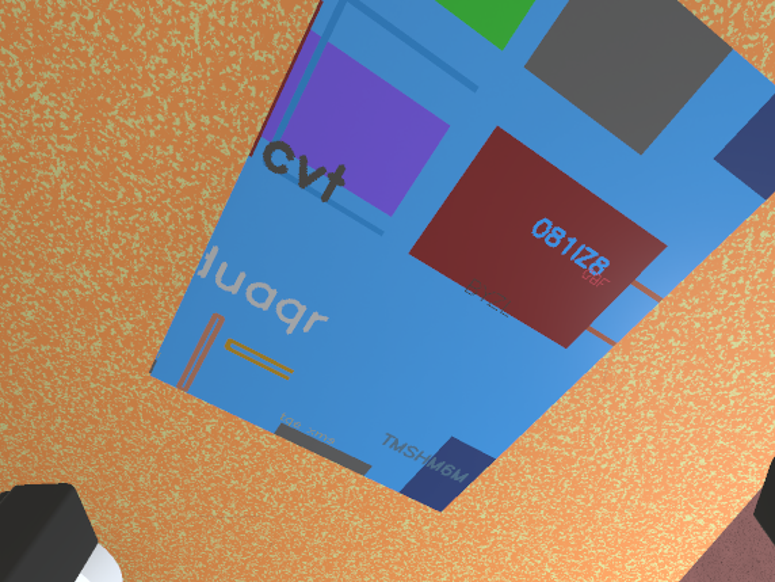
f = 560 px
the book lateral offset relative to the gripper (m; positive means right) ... 0.014
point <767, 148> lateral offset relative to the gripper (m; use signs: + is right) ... 0.087
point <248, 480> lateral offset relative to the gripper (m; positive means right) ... -0.080
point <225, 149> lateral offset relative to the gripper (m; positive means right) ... -0.061
